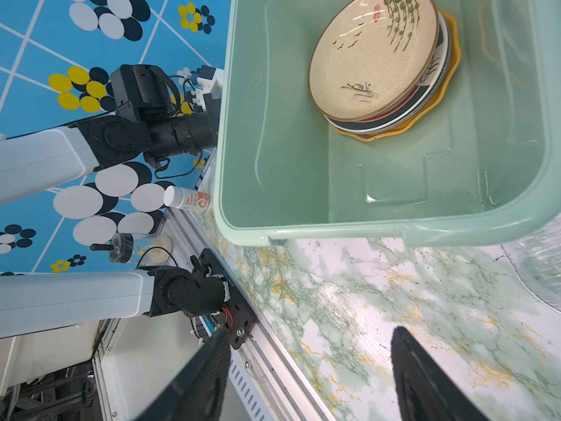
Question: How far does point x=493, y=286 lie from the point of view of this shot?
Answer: Approximately 24.0 cm.

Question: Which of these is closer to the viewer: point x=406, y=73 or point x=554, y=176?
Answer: Point x=554, y=176.

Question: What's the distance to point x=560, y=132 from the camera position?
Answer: Approximately 9.3 cm.

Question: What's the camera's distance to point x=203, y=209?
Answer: Approximately 56.4 cm.

